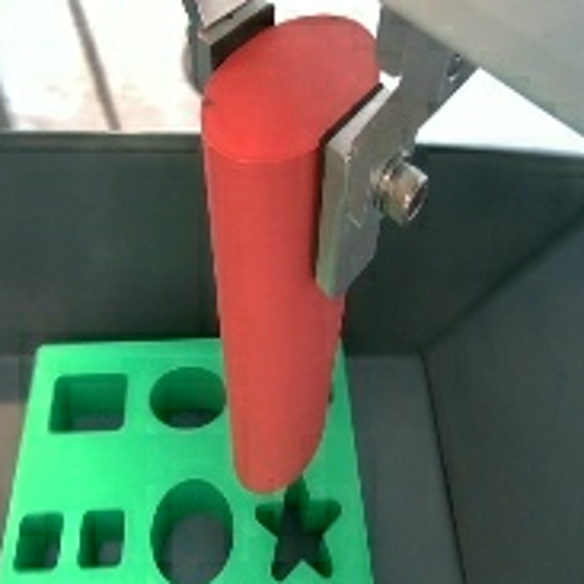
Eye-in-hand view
For the log: distance between the point at column 68, row 515 and the point at column 553, row 301?
a: 0.357 metres b: 0.101 metres c: 0.190 metres
a
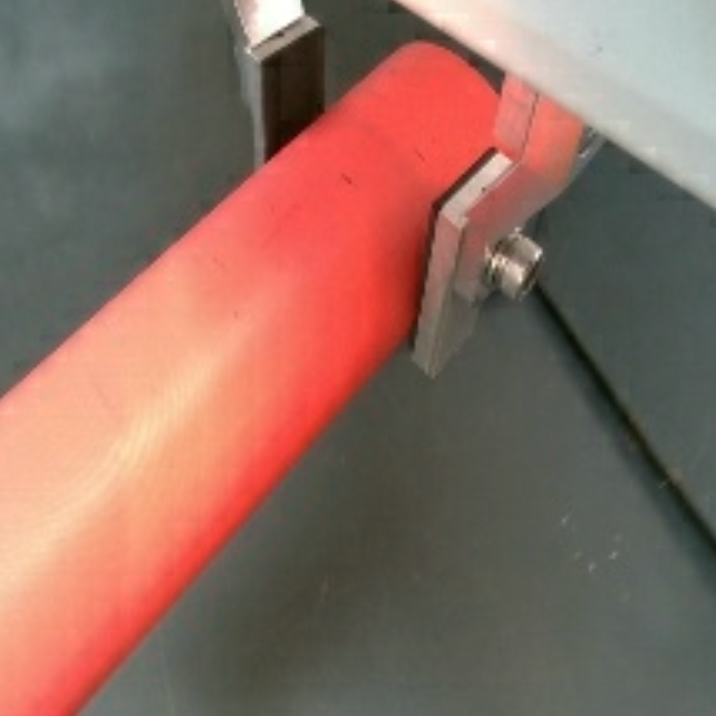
For the log: distance between the point at column 456, row 319 and the point at column 379, row 132?
a: 0.044 metres b: 0.078 metres c: 0.025 metres d: 0.014 metres
a
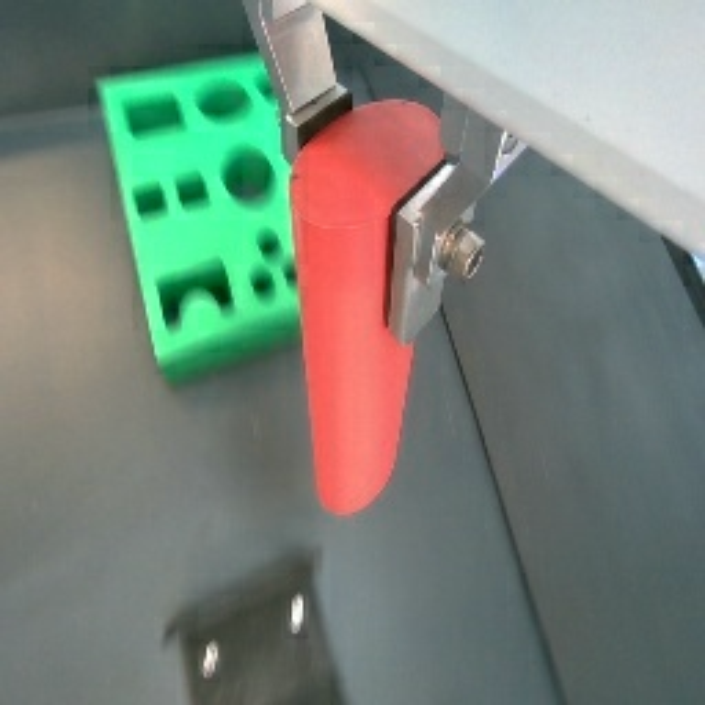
For the log: distance between the point at column 541, row 576 and the point at column 406, row 251?
a: 0.609 metres b: 0.408 metres
b
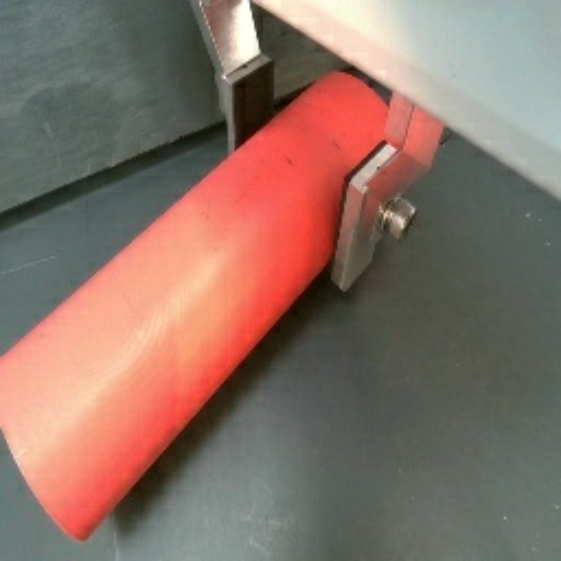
For the log: distance between the point at column 187, row 182 and the point at column 498, row 430?
a: 0.163 metres b: 0.100 metres
a
